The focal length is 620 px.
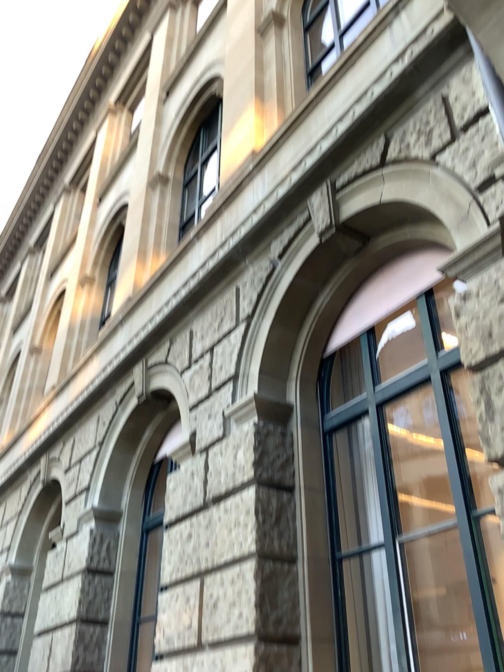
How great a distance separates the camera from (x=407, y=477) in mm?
4271

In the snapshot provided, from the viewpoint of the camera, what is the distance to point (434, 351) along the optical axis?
424 cm

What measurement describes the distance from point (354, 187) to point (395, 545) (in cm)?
256

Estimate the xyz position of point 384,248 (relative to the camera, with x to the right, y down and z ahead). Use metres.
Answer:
(1.02, -0.67, 4.79)

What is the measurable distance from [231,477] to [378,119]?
2984 mm

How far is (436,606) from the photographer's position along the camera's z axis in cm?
376

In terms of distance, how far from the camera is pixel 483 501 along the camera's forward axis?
296 centimetres

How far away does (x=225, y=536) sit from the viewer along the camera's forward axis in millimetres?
4727

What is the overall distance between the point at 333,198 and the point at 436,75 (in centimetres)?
119

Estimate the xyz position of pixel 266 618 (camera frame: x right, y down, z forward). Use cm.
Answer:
(10, 185, 417)

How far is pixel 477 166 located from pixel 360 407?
6.60ft

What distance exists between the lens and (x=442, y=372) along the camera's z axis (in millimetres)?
4019

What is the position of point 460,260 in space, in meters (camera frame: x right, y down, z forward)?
(1.19, -0.43, 3.54)

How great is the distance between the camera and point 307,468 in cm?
480

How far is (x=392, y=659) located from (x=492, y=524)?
1551 millimetres

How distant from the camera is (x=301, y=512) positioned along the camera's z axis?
15.2 ft

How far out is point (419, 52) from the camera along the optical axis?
4179 mm
